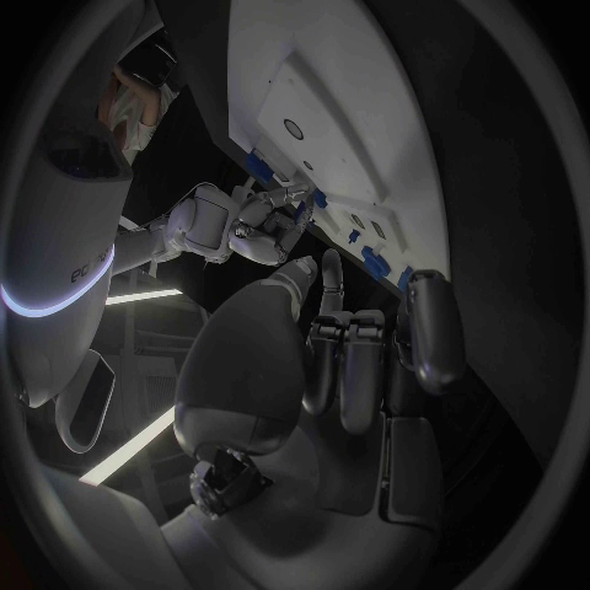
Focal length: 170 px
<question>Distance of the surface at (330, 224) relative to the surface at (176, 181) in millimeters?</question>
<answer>Around 1191 mm.</answer>
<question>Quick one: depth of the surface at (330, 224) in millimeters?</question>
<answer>Around 312 mm.</answer>
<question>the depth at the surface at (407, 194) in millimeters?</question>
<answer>Around 98 mm.</answer>
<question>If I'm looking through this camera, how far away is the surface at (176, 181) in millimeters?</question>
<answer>Around 867 mm.</answer>
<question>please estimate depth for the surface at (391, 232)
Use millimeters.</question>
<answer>Around 146 mm.</answer>
